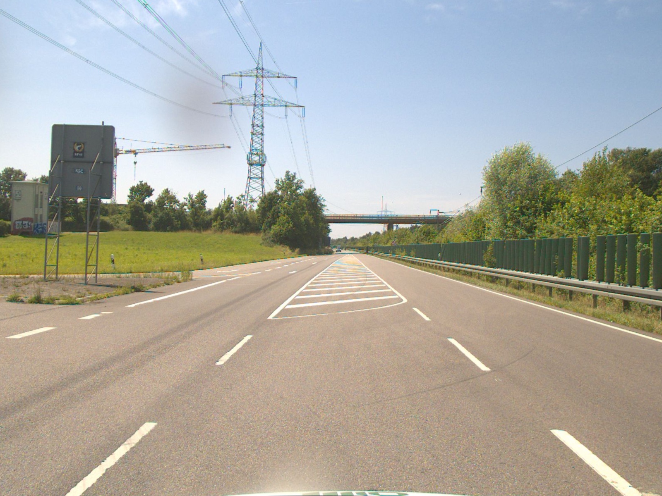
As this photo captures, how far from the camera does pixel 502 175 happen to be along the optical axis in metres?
37.8

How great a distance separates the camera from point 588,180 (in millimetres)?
28826

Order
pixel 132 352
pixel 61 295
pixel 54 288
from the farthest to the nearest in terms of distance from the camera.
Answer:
pixel 54 288 > pixel 61 295 > pixel 132 352

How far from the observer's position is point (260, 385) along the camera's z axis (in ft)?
24.5

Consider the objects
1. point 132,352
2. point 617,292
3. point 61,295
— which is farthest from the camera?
point 61,295

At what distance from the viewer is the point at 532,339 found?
38.2 ft

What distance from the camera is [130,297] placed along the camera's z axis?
19941 mm

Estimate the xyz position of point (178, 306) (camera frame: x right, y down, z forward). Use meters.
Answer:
(-3.98, 1.44, 17.41)

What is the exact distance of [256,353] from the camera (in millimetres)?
9823

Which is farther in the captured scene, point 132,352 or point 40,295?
point 40,295

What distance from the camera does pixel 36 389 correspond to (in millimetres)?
7237

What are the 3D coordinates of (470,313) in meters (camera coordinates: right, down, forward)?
(3.37, 1.50, 16.22)

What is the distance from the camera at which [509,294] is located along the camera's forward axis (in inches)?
895

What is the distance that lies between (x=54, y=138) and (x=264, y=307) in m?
12.0

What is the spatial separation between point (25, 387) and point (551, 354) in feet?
23.5

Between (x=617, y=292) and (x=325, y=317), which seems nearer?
(x=325, y=317)

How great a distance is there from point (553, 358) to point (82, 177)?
19160 millimetres

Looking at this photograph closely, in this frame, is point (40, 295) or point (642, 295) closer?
point (642, 295)

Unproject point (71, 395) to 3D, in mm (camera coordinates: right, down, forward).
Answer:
(-2706, 1464, 6923)

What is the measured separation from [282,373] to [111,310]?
8.64 meters

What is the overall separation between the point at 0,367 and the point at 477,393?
5855 millimetres

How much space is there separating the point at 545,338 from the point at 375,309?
5.85m

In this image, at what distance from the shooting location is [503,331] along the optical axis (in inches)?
498
